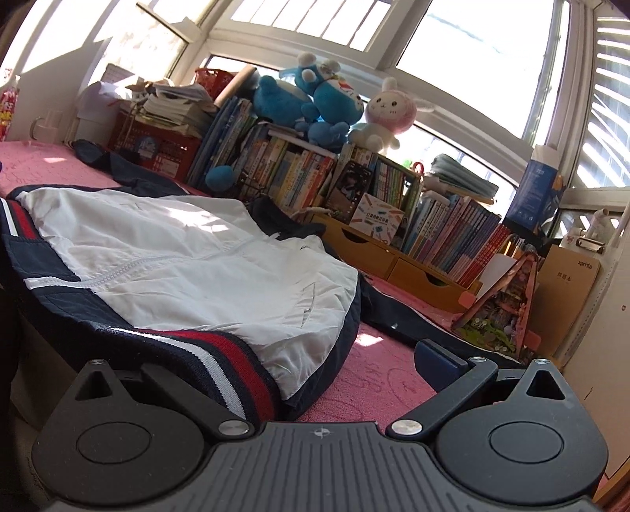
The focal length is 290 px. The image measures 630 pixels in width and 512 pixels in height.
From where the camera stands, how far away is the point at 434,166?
0.801 metres

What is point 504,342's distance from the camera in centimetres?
53.6

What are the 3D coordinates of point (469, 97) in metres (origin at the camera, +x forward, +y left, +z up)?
(0.806, -0.514, 0.608)

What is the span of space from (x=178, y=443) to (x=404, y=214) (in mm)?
810

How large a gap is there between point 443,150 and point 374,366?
0.831 m

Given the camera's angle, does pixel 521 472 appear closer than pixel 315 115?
Yes

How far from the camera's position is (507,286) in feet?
1.810

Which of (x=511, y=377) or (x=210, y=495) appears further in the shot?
(x=511, y=377)

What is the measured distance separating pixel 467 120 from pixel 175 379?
104.8cm

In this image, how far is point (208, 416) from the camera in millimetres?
60

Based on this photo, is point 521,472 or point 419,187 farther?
point 419,187

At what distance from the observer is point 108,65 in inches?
20.79

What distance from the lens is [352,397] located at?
213mm

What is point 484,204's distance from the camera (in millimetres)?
764

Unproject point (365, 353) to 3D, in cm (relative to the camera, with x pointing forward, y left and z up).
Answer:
(30.6, -4.7, -8.7)

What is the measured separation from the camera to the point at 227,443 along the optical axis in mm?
51

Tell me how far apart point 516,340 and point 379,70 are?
2.925 ft
